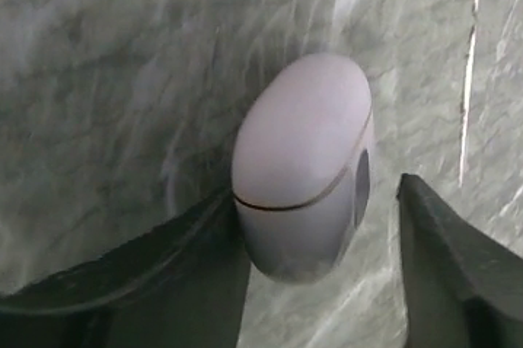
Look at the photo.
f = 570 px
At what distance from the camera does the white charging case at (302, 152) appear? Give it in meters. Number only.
0.119

